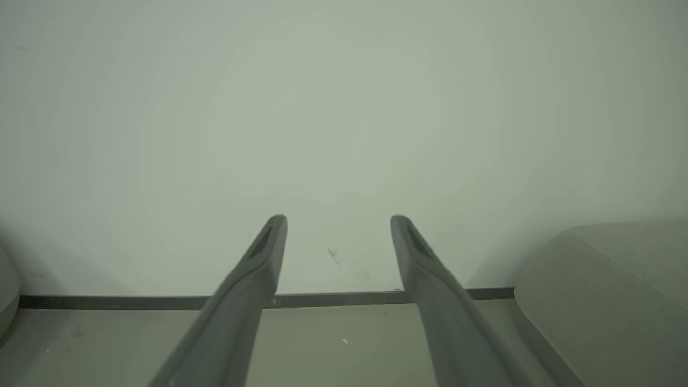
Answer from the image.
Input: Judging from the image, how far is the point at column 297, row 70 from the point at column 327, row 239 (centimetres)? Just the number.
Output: 38.1
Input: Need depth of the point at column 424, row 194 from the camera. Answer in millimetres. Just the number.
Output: 614
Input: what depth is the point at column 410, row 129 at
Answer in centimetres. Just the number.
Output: 54.5
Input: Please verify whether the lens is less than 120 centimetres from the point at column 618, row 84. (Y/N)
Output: Y
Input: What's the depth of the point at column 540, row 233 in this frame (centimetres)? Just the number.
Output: 69.8
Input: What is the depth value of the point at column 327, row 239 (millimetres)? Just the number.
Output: 642
